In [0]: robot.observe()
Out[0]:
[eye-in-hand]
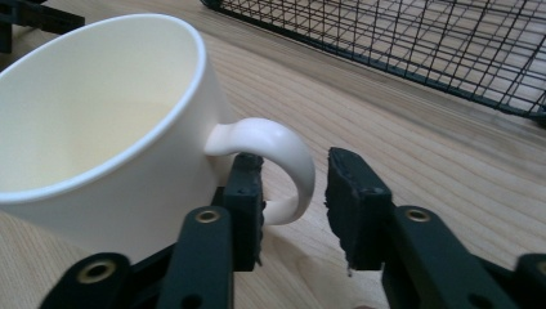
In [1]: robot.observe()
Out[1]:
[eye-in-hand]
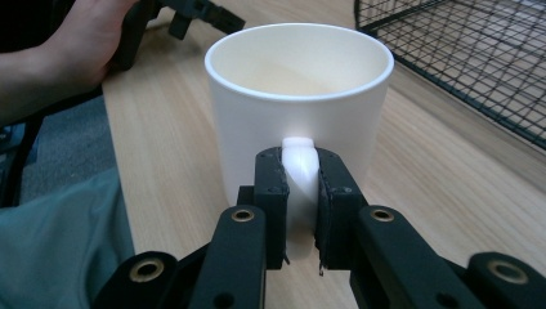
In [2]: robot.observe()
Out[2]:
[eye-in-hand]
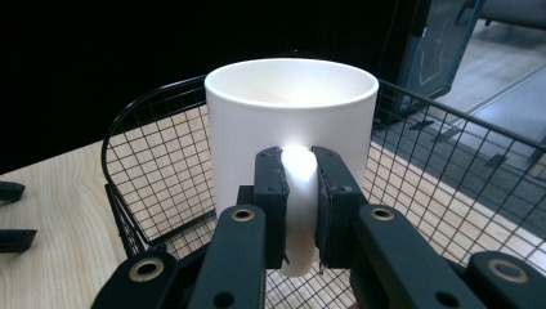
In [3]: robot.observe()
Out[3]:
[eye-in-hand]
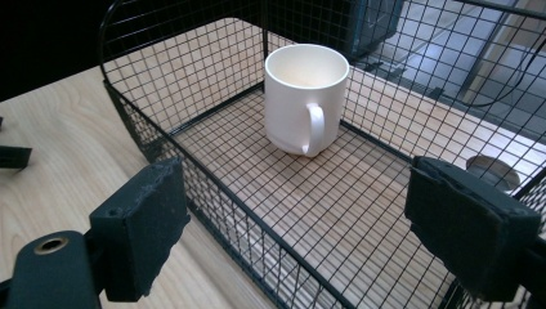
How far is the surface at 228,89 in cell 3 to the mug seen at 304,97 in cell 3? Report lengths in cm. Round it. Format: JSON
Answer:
{"answer_cm": 20}
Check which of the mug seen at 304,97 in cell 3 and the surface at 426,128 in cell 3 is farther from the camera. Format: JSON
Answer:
{"answer": "surface at 426,128 in cell 3"}
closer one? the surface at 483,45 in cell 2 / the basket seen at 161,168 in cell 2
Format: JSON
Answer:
{"answer": "basket seen at 161,168 in cell 2"}
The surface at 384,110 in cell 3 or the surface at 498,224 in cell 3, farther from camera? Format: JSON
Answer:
{"answer": "surface at 384,110 in cell 3"}
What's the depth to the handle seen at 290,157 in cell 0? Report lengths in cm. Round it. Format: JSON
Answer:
{"answer_cm": 7}
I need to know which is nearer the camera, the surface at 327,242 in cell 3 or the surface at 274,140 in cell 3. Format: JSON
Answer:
{"answer": "surface at 327,242 in cell 3"}
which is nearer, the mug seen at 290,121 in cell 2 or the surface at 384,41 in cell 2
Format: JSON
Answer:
{"answer": "mug seen at 290,121 in cell 2"}
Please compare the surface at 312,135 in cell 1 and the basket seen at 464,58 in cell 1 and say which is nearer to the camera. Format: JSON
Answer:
{"answer": "surface at 312,135 in cell 1"}
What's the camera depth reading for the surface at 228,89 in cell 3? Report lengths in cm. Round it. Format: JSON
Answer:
{"answer_cm": 41}
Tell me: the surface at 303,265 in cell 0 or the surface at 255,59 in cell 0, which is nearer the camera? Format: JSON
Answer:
{"answer": "surface at 303,265 in cell 0"}
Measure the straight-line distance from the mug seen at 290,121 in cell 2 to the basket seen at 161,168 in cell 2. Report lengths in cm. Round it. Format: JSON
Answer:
{"answer_cm": 34}
